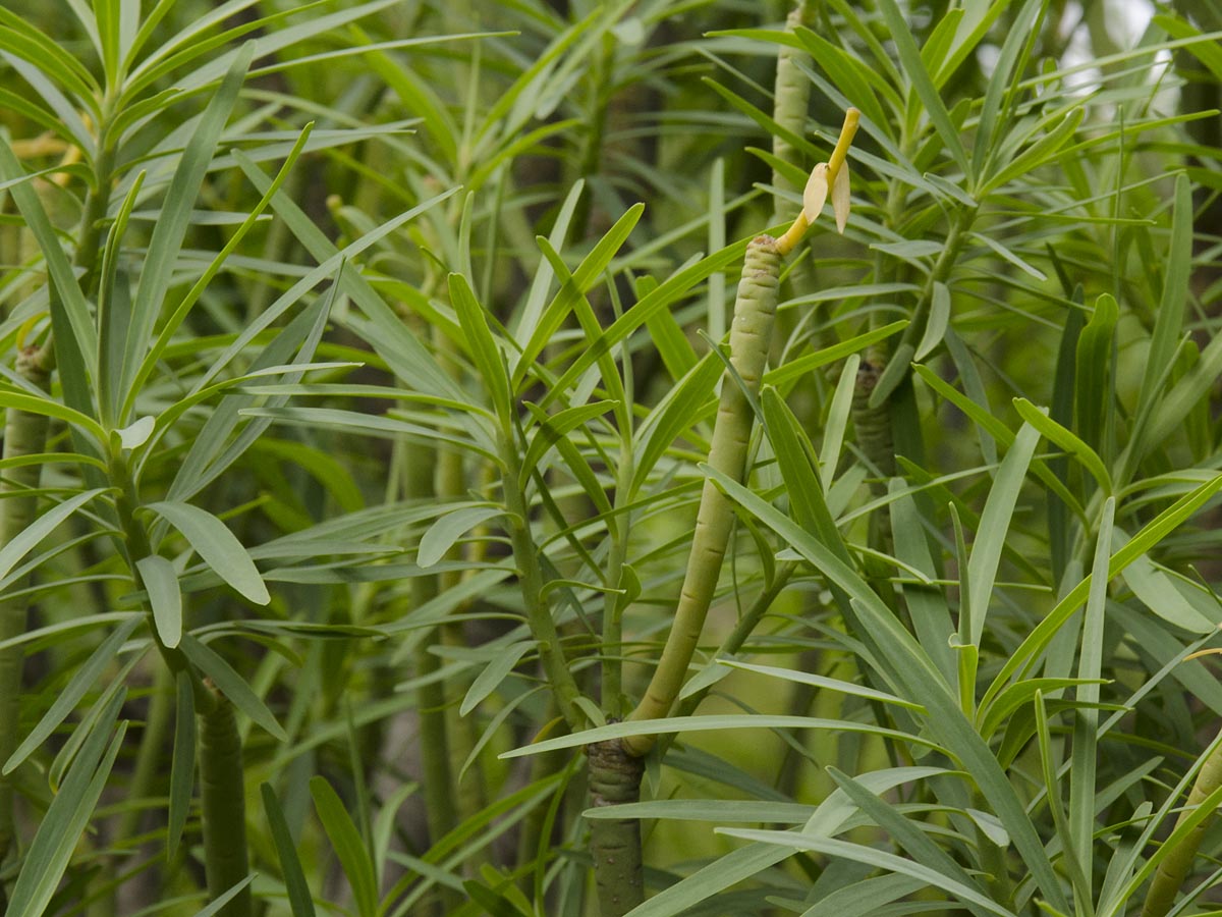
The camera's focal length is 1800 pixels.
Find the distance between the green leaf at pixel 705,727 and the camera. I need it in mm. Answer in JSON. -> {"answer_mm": 374}
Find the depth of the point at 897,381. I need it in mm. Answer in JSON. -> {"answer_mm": 495}
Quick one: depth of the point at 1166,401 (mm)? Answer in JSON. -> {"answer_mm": 478}
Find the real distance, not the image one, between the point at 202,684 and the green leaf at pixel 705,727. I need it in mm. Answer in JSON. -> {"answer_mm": 156}
